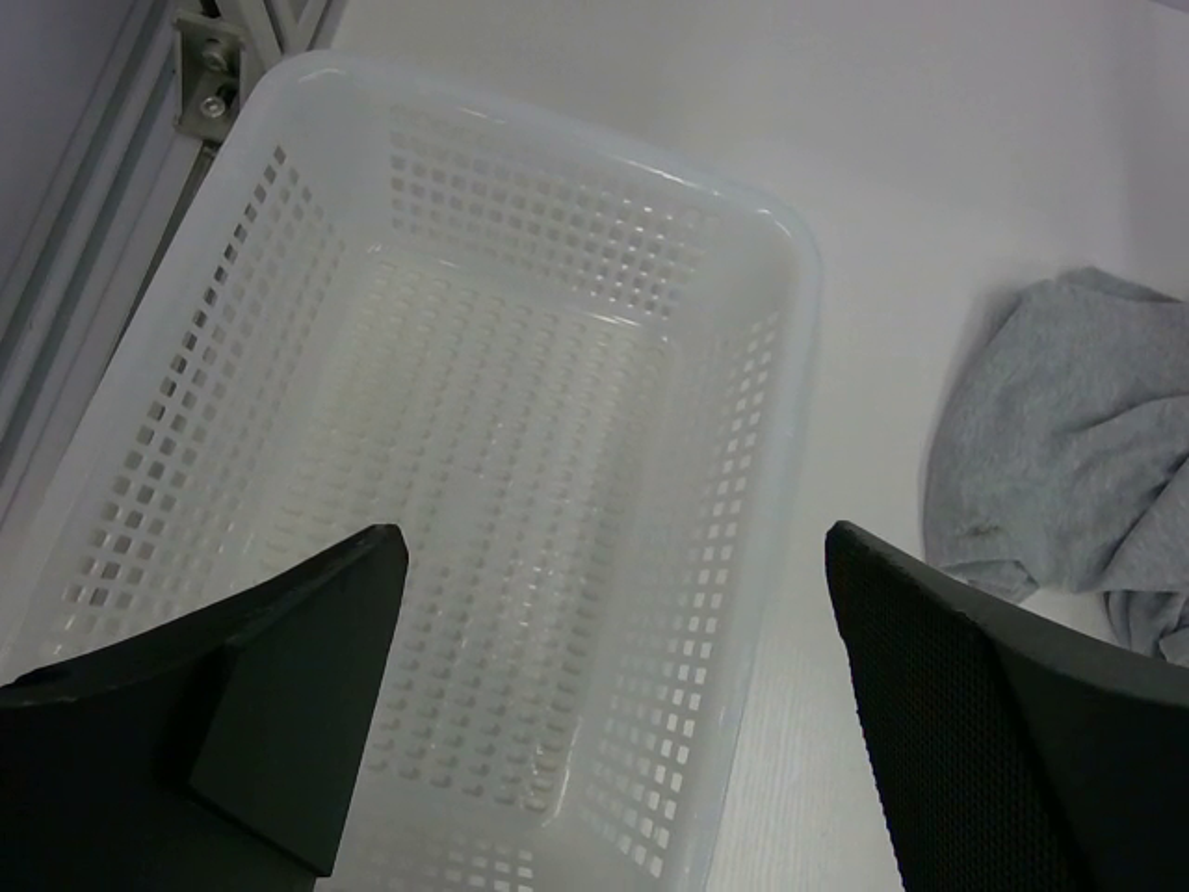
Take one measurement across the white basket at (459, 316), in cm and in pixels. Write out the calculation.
Real span ≈ 26.7 cm
Opposite edges: (97, 395), (763, 601)
Apparent span = √((763 − 97)² + (601 − 395)²) = 697 px
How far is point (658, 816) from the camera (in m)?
0.282
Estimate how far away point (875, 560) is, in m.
0.121
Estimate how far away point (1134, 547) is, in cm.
41.6
